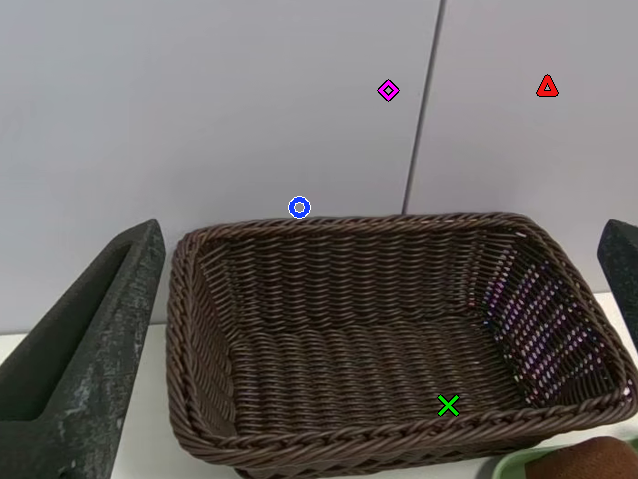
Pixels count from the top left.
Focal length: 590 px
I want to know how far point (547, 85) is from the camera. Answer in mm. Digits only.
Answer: 426
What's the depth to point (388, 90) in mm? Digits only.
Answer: 409
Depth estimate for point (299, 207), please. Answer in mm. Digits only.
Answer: 462
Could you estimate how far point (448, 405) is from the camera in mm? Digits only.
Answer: 454
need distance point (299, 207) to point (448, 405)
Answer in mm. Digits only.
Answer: 194
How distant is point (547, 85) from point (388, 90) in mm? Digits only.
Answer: 120
